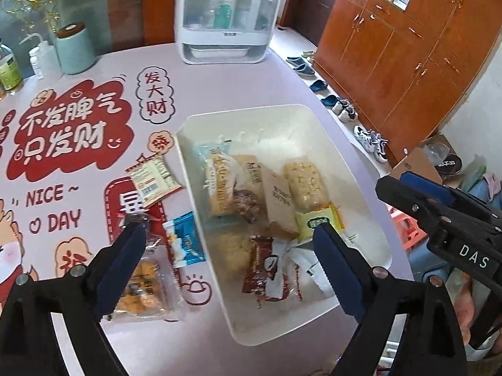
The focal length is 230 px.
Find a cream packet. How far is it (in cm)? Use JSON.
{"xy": [153, 181], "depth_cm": 33.6}
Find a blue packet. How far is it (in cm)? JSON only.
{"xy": [188, 241], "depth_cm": 27.8}
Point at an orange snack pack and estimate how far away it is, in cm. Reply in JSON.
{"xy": [144, 285], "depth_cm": 22.8}
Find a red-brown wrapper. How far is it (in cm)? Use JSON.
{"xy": [261, 267], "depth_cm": 25.4}
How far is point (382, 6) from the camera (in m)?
1.064
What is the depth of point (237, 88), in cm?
51.8
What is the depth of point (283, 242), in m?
0.279
